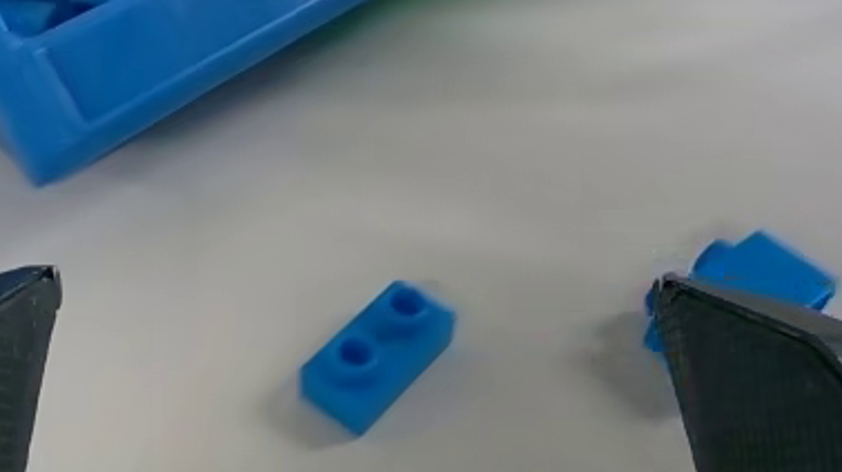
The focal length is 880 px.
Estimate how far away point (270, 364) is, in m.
0.18
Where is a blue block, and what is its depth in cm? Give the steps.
Location: (368, 366)
Endpoints: (323, 410), (431, 299)
Apparent size = √((431 - 323)² + (410 - 299)²) = 155 px
Physical size ≈ 3.2 cm
Distance = focal length · physical size / apparent size = 880 · 3.2 / 155 = 18.2 cm
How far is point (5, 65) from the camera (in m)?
0.19
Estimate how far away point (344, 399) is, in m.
0.17
